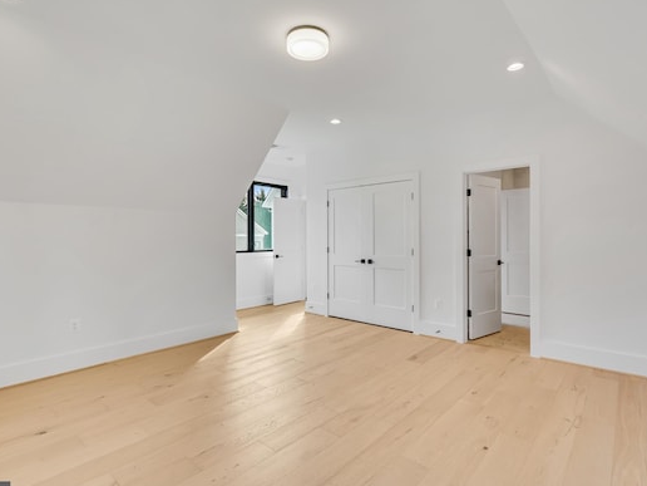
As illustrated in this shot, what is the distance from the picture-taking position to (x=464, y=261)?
3.97m

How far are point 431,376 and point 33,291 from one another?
3587 millimetres

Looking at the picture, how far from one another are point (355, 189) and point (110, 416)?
3.72 m

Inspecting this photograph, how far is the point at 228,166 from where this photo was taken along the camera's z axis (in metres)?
3.83

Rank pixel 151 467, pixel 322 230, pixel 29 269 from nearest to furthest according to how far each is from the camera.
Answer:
pixel 151 467 < pixel 29 269 < pixel 322 230

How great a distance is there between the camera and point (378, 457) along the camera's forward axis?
6.28 ft

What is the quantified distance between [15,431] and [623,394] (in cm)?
429

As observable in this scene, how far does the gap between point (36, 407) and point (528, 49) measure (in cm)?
438

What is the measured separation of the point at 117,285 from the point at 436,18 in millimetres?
3645

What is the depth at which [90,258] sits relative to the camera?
338cm

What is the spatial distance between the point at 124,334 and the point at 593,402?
4.19 meters

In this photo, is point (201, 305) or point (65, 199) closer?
point (65, 199)

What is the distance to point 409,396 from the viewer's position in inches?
105

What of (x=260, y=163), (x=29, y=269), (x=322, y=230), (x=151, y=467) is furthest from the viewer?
(x=322, y=230)

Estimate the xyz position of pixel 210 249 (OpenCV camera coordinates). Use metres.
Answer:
(-1.41, 0.08, 4.31)

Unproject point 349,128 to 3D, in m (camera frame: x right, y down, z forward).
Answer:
(0.32, -1.41, 4.27)

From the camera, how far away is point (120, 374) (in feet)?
10.3

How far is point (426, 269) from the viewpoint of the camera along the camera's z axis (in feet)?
14.0

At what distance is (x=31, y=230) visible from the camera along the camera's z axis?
3.06 meters

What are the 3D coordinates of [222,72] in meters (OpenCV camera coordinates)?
(-0.81, -1.36, 2.76)

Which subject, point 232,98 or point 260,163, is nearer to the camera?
point 232,98

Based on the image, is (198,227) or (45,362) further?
(198,227)

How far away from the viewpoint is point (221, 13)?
203cm
